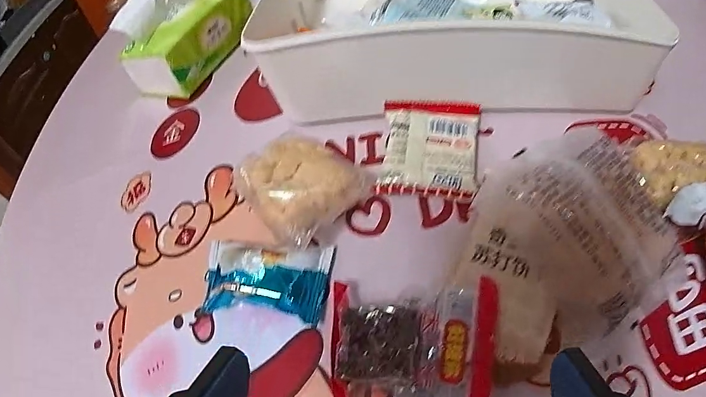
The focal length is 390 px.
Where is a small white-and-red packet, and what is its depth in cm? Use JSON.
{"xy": [430, 148], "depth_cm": 25.2}
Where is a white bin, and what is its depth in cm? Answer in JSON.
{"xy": [462, 69], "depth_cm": 24.2}
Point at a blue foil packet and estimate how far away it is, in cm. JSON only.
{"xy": [269, 285], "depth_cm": 21.3}
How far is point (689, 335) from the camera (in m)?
0.19
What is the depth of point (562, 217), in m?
0.18
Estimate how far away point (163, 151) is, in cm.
30.6
